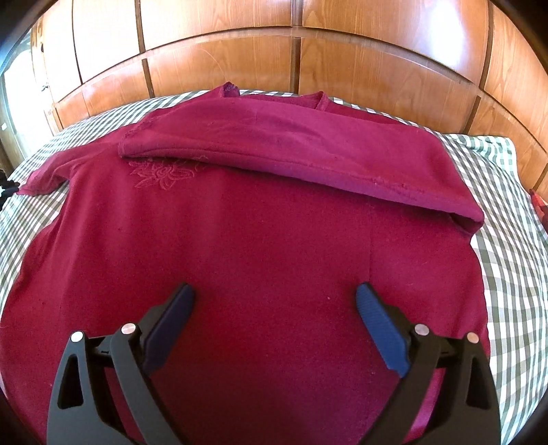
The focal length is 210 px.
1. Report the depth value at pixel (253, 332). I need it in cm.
8.9cm
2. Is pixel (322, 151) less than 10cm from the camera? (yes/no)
no
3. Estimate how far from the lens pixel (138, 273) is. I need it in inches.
4.1in
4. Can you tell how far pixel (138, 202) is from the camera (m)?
0.140m
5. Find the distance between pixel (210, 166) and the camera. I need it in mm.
160mm
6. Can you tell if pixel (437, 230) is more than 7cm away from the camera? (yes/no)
yes
